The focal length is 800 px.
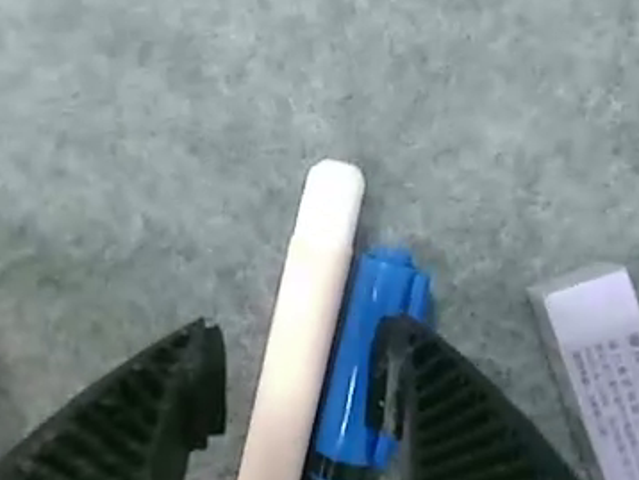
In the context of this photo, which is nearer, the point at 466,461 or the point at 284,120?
the point at 466,461

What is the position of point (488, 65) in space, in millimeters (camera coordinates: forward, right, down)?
(154, 32, -33)

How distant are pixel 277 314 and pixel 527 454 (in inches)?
2.39

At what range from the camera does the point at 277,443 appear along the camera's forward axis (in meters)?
0.146

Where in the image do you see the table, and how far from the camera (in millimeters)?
(577,0), 152 millimeters

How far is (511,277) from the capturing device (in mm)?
154

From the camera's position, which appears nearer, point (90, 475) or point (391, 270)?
point (90, 475)

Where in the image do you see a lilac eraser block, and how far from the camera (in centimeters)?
(625,429), 14.1 centimeters

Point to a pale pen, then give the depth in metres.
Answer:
(295,286), 0.148 metres

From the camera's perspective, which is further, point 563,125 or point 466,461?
point 563,125

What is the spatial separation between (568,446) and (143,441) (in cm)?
8.7

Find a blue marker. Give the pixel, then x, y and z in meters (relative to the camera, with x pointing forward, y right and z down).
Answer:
[363, 357], at (0.146, 0.008, 0.021)

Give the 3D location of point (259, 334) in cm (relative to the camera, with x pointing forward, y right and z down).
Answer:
(15.9, -1.2, 1.9)

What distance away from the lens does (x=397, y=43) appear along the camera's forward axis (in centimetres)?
15.5

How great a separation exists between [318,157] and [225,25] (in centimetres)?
3.2

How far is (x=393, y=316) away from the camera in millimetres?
136

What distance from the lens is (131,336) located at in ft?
0.529

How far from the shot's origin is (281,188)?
6.19 inches

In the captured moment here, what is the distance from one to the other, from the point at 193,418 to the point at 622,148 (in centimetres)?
9.2

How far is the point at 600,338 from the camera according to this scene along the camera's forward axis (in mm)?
141

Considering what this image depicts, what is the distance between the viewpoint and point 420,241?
0.155m
